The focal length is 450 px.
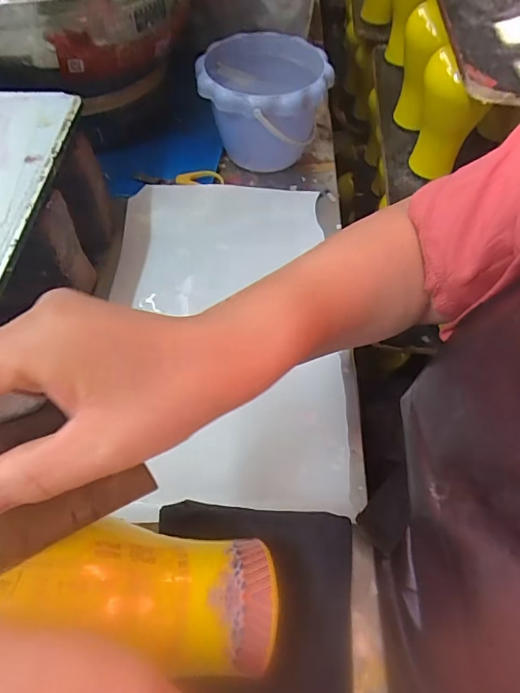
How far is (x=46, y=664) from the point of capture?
0.16 m

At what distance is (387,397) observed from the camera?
43.5 centimetres

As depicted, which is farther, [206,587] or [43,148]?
[43,148]

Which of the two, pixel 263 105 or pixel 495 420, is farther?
pixel 263 105

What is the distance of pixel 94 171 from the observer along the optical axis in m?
0.46

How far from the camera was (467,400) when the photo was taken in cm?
23.6

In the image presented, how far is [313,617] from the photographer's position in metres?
0.27

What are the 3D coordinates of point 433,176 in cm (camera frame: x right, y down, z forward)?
(27.1, -26.5, 68.6)

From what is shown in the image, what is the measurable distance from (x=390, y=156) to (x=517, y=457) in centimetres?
67.1

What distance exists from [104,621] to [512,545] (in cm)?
19.6

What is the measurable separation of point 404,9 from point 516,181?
884mm

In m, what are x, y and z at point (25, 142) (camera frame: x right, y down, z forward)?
(-0.205, -0.179, 0.398)

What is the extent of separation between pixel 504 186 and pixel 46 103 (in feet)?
1.35

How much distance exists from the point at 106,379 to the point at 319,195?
18.02 inches

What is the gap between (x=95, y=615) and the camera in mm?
216

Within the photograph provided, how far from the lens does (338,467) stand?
1.247ft

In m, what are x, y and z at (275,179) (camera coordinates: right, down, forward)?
(0.021, -0.217, 0.579)

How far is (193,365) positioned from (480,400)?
0.15 metres

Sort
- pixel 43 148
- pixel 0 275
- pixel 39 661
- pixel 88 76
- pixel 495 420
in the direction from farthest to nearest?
pixel 88 76 → pixel 43 148 → pixel 0 275 → pixel 495 420 → pixel 39 661

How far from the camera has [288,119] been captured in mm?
490

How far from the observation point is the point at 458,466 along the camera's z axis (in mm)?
241

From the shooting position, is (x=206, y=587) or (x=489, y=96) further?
(x=489, y=96)

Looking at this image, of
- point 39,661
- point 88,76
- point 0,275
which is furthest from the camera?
point 88,76
